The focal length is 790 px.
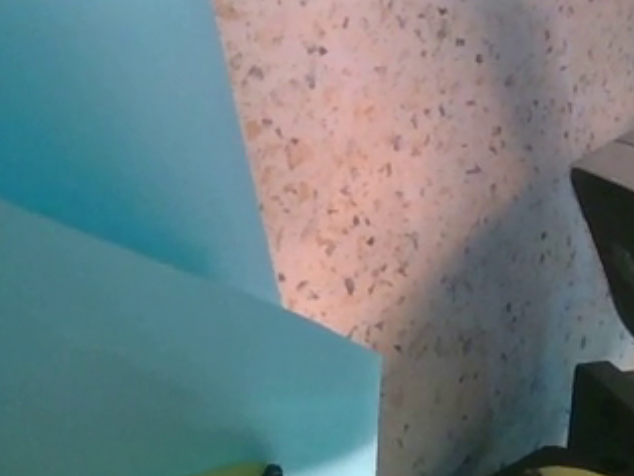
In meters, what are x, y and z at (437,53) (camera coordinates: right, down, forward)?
(0.023, -0.035, 0.145)

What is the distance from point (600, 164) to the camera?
5.36 inches

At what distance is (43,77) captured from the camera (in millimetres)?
87

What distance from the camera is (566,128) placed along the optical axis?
18.9cm

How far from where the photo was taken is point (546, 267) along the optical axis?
19.2 cm

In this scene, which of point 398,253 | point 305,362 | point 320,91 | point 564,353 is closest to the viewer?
point 305,362

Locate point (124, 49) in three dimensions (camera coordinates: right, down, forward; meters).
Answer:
(-0.022, -0.022, 0.094)

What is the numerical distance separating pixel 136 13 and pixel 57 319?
38mm

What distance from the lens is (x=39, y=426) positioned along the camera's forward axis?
8.4cm

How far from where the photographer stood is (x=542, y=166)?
183 mm

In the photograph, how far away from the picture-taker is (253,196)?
0.117m

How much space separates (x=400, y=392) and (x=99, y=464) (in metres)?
0.078

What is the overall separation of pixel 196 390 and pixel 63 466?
1.6 cm

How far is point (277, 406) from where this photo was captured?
0.323ft

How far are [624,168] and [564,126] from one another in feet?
0.199

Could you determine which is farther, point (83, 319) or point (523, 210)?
point (523, 210)

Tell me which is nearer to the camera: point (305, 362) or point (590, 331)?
point (305, 362)

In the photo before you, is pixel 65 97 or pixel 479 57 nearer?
pixel 65 97

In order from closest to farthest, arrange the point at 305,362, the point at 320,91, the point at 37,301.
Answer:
the point at 37,301 → the point at 305,362 → the point at 320,91

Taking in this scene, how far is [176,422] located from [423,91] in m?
0.080

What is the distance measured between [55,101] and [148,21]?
0.016 m

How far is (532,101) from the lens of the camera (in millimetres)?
175

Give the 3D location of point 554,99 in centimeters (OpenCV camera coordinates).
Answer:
(5.7, -3.3, 18.2)
